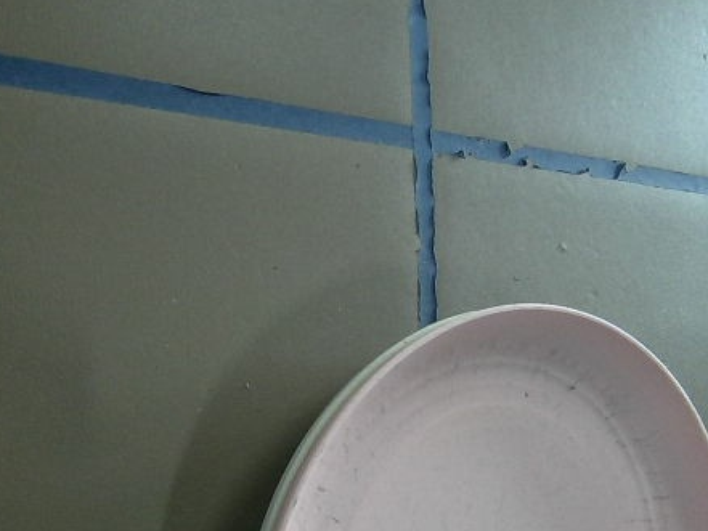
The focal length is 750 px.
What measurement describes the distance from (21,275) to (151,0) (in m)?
0.105

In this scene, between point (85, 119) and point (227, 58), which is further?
point (227, 58)

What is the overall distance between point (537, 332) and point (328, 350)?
0.080 m

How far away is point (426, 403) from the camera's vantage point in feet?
0.891

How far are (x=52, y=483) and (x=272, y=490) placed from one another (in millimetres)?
74

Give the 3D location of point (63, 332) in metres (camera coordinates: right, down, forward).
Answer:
(-0.091, 0.021, 0.233)

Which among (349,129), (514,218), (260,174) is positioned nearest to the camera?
(260,174)

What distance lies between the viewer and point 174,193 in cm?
25.8

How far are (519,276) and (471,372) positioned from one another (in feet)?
0.231

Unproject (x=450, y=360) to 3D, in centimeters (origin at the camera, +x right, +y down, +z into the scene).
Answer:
(3.5, 3.5, 27.1)

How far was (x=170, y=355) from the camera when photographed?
0.249 m

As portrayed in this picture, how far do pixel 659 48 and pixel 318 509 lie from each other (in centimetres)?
30.7

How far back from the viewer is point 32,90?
0.781 ft

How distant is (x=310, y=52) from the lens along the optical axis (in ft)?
0.960

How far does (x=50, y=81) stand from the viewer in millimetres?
241

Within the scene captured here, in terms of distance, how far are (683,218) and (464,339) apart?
194 mm

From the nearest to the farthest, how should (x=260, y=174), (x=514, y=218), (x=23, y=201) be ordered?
(x=23, y=201) → (x=260, y=174) → (x=514, y=218)

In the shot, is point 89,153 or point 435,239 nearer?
point 89,153

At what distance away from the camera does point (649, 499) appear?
0.321 m

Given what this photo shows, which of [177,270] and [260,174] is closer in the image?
[177,270]

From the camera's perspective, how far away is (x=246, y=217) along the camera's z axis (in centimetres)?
27.0

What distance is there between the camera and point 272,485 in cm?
26.1

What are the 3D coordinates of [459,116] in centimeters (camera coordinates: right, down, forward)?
(4.6, -6.4, 32.7)
